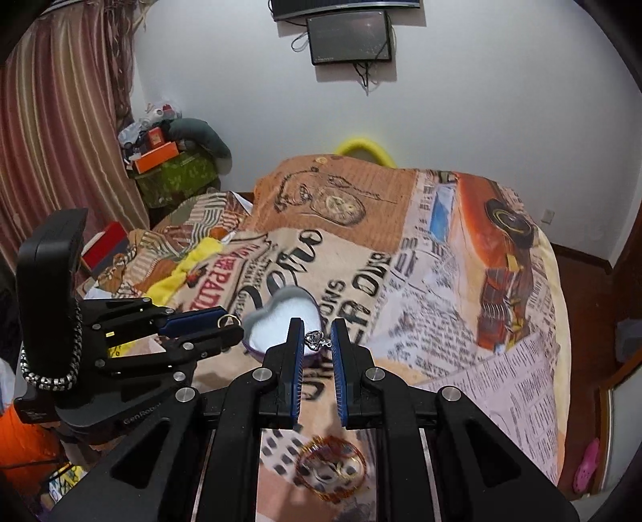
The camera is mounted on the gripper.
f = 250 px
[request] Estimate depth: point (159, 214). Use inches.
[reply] 60.8
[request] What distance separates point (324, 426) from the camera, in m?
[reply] 0.190
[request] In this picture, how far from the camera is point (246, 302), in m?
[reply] 0.341
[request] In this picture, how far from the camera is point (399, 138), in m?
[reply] 1.126
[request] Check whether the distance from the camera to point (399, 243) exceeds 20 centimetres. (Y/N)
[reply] Y.
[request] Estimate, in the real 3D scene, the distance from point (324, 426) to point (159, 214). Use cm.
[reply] 184.7
